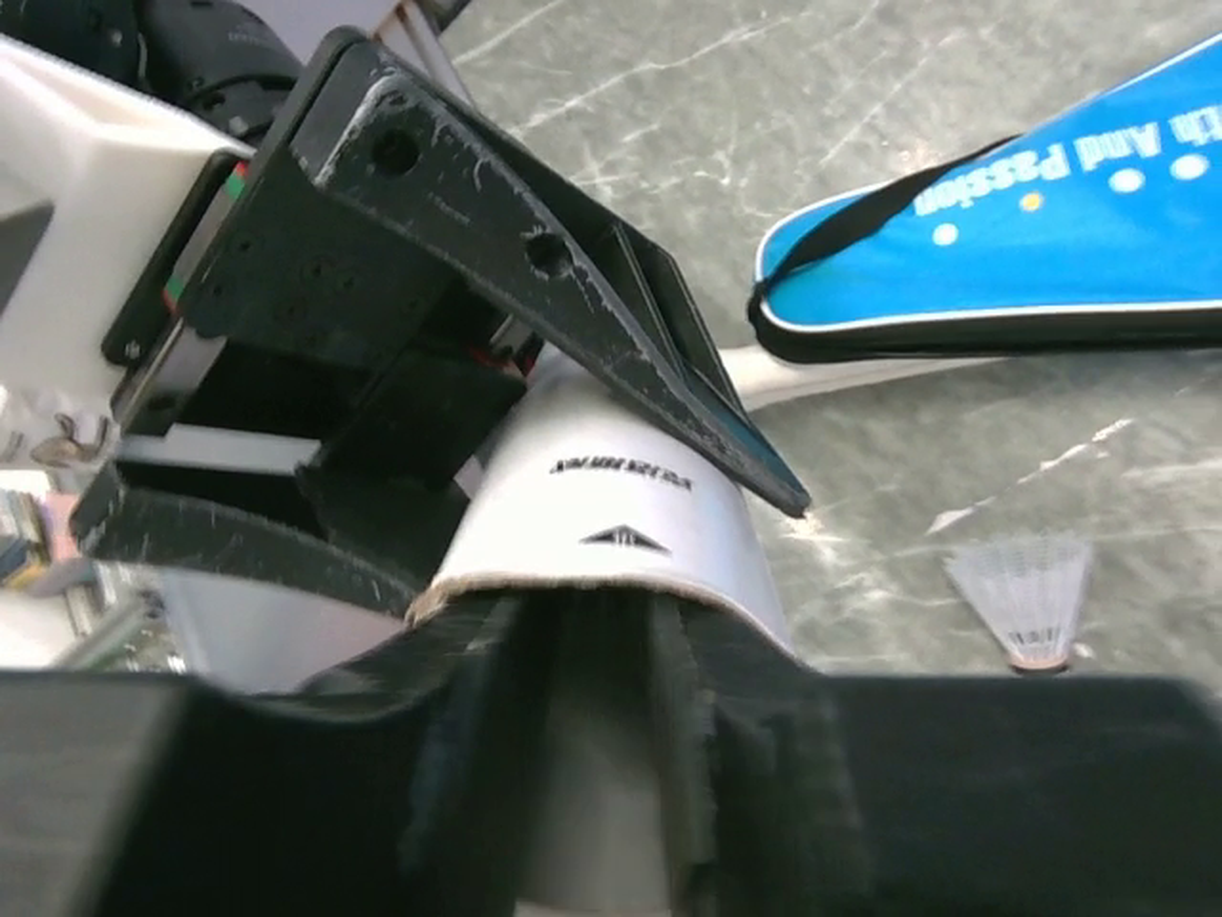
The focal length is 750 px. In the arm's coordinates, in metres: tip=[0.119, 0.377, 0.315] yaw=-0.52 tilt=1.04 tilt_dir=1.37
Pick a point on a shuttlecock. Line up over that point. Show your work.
Shuttlecock: at (1028, 597)
Where the gripper would land: (881, 530)
Gap right in the picture ~ 0.071 m
Gap up in the picture ~ -0.033 m
Picture right, in the arm's axes = (cos(yaw), sin(yaw)) = (cos(-0.52), sin(-0.52)) = (0.868, -0.497)
Picture up, in the arm's axes = (-sin(yaw), cos(yaw)) = (0.497, 0.868)
Move = gap right * picture right + gap up * picture up = 0.071 * (0.868, -0.497) + (-0.033) * (0.497, 0.868) = (0.045, -0.064) m
Goal = tip + move = (0.119, 0.377) + (0.045, -0.064) = (0.164, 0.313) m
Length of the move = sqrt(0.045**2 + (-0.064)**2) = 0.078 m
Lined up already (within 0.02 m)? 0.078 >= 0.02, so no
